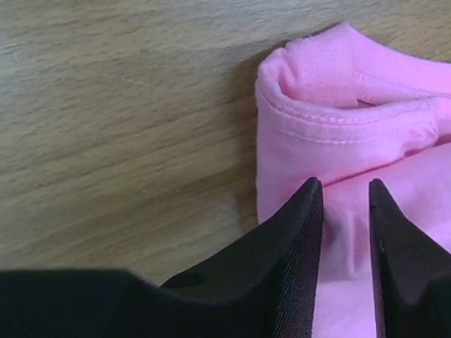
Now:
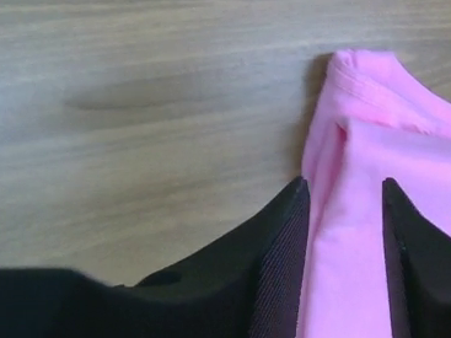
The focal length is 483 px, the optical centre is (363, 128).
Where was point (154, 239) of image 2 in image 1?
[104, 71]
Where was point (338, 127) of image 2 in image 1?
moved
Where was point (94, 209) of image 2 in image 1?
out of view
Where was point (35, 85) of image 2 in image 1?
out of view
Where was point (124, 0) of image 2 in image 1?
out of view
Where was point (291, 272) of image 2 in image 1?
on the gripper
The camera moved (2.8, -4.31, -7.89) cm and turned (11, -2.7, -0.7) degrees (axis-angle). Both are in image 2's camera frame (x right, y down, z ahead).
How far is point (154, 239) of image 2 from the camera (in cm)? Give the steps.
Same point in image 1: (104, 71)
Lens distortion: small
With the camera's turn undone = (104, 71) rotated by (-11, 2.7, 0.7) degrees = (134, 161)
Shift in y = 161 - 239 = -78 px
Pixels from centre = 161 - 128 = 33 px
Depth = (focal length × move down - pixels from centre × move ahead) / shift = (483 × (-4.31) - 33 × (-7.89)) / (-78) = (-2081.73 - (-260.37)) / (-78) = -1821.36 / (-78) = 23.4 cm
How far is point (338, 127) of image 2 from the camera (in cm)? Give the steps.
Same point in image 1: it moved, so can't triangulate
Estimated depth ≈ 24.1 cm
